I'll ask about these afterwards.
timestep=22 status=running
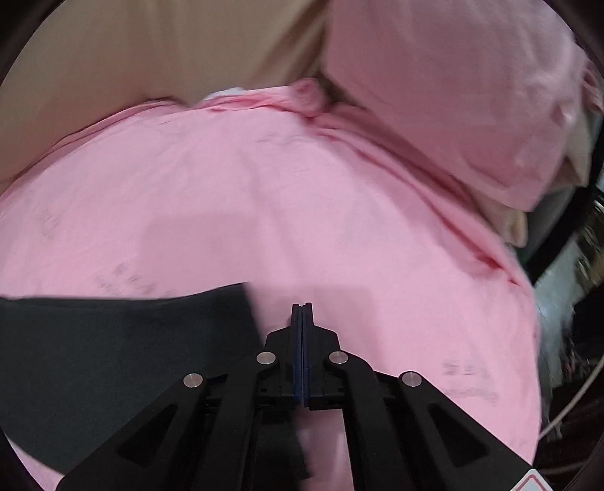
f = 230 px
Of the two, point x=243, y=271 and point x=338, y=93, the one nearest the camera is point x=243, y=271.
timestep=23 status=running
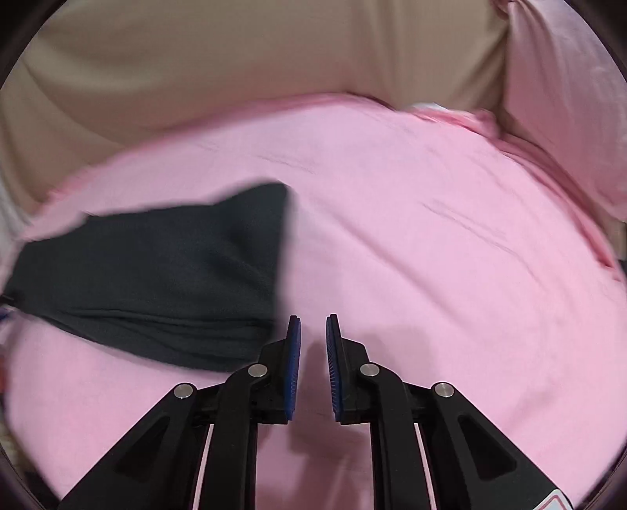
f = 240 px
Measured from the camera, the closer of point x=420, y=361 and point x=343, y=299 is point x=420, y=361.
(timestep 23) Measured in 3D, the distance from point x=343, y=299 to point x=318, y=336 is 2.9 centimetres.
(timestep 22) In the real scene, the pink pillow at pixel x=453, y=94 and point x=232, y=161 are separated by 20.1 centimetres, point to point.
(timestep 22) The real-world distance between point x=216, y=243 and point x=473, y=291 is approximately 19.4 centimetres.
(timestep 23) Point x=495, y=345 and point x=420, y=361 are 5.5 centimetres apart.
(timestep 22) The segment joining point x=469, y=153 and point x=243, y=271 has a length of 20.4 centimetres.
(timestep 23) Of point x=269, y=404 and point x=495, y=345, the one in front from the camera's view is point x=269, y=404.
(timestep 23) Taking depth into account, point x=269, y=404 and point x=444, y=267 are 14.7 centimetres apart.
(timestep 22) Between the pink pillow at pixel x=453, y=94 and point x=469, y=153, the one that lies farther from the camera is point x=469, y=153.
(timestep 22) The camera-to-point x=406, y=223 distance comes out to 15.6 centimetres.
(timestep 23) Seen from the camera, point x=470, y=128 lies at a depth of 32.8 centimetres.
